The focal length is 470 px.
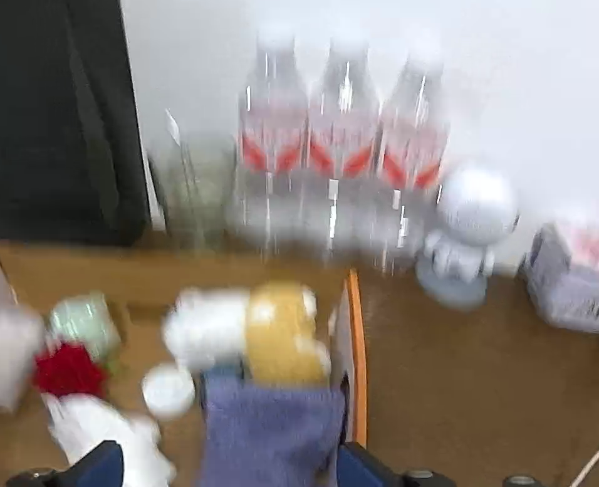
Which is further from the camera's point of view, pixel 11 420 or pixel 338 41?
pixel 338 41

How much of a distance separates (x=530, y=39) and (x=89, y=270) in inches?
17.52

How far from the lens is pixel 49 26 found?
29.0cm

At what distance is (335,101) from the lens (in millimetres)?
396

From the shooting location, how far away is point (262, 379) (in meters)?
0.309

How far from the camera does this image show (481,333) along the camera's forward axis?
1.385ft

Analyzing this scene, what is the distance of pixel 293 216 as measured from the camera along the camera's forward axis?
0.455 m

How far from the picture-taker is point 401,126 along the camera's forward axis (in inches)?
15.47

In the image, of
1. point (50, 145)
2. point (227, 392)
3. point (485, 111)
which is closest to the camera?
point (227, 392)

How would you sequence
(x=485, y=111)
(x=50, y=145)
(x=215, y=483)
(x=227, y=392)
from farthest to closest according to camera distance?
(x=485, y=111) → (x=50, y=145) → (x=227, y=392) → (x=215, y=483)

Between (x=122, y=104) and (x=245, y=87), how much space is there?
0.114 m

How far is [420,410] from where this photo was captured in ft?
1.132

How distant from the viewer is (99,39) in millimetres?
340

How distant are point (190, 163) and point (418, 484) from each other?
0.411 m

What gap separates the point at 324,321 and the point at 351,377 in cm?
8.4

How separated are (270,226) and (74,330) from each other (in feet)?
0.731

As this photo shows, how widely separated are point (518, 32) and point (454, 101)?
0.095 m

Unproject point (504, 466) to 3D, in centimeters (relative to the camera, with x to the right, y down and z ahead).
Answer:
(16.6, 16.2, 30.9)

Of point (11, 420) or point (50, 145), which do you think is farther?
point (50, 145)

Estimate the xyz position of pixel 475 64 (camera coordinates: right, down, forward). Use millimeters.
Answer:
(163, -169, 386)

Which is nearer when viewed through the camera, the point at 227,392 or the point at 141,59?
the point at 227,392

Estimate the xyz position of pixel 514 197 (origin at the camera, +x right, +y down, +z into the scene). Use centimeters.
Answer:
(20.2, -5.1, 40.7)

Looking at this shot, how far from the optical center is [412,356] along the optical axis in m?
0.389
